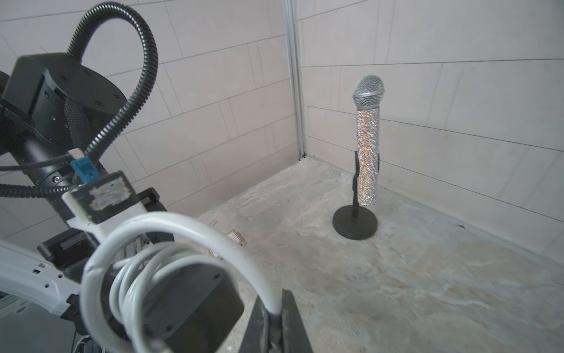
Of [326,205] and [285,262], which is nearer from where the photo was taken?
[285,262]

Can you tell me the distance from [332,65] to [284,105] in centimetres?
23.9

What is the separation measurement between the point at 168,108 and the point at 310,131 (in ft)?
1.745

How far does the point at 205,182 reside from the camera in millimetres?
756

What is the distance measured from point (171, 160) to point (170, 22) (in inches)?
14.21

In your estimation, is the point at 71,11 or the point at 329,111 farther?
the point at 329,111

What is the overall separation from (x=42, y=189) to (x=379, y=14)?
660 millimetres

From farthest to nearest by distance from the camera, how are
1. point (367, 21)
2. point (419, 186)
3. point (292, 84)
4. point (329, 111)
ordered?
point (292, 84), point (329, 111), point (419, 186), point (367, 21)

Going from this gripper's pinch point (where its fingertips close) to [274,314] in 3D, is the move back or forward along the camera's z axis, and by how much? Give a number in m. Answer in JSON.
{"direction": "back", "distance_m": 0.019}

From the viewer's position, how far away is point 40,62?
174mm

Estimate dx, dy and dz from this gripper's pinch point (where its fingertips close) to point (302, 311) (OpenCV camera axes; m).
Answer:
(0.058, 0.188, 0.309)

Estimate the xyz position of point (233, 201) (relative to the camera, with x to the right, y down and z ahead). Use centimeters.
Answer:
(-15.0, 5.3, 73.5)

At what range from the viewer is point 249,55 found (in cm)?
66.5

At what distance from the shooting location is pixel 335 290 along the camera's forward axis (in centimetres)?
42.3

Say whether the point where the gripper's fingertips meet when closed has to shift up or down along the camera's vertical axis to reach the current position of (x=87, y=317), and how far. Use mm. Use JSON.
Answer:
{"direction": "down", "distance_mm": 17}

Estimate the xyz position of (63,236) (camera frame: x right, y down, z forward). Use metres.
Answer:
(-0.202, 0.045, 0.189)

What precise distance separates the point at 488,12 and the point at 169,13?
68.1 cm

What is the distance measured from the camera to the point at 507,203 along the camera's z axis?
0.414 m

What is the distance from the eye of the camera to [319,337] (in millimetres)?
364

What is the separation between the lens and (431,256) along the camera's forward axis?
43.7cm

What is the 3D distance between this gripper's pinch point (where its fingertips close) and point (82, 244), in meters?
0.210

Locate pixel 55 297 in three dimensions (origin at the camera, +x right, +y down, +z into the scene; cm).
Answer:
(-35.6, 16.8, 32.1)

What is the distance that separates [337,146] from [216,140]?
450 mm

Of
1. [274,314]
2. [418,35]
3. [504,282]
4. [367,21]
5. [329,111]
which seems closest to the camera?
[274,314]

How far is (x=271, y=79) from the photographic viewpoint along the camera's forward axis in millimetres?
739

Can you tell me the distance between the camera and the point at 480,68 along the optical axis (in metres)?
0.369

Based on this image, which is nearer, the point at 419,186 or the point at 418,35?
the point at 418,35
